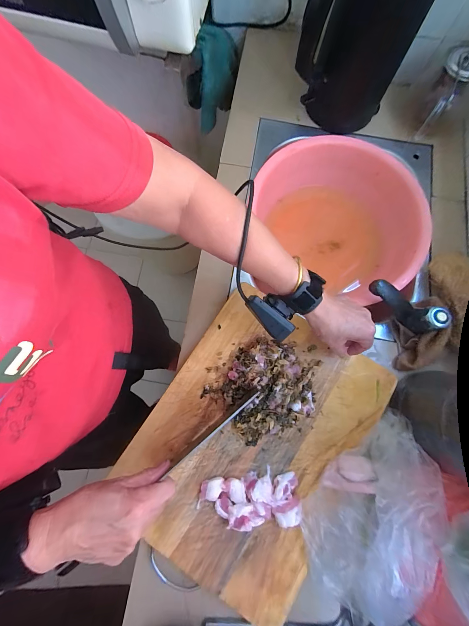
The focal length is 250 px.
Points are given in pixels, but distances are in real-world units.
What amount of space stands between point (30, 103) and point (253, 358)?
0.340 metres

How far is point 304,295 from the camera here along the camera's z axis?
0.979 ft

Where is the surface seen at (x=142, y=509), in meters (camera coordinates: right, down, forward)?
(-0.096, 0.204, 0.262)

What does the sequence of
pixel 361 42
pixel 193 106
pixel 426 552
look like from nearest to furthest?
pixel 426 552 < pixel 361 42 < pixel 193 106

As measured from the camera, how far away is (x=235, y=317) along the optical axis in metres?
0.421

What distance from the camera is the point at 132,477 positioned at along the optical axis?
0.964 ft

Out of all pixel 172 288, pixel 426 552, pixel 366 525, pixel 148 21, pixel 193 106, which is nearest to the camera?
pixel 426 552

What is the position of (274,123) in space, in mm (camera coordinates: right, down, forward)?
(87, -406, 538)

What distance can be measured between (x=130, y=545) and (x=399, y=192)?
2.357 ft

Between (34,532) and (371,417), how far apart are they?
432mm

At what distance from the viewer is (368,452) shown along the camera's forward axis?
36.7 cm

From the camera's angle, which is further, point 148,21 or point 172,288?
point 172,288

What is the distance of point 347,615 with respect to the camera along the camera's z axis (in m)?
0.344

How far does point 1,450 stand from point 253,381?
286 mm

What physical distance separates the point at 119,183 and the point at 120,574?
1.482m

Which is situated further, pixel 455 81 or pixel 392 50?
pixel 455 81

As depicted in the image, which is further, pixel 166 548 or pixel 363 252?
pixel 363 252

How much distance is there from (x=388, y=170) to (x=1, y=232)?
0.641 m

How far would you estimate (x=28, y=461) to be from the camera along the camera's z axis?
247 mm

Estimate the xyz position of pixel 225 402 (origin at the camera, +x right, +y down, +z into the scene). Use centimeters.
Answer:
(-1.3, 13.9, 38.9)

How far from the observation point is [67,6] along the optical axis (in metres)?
0.335

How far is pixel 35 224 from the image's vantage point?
19.8cm

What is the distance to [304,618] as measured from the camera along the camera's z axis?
352mm
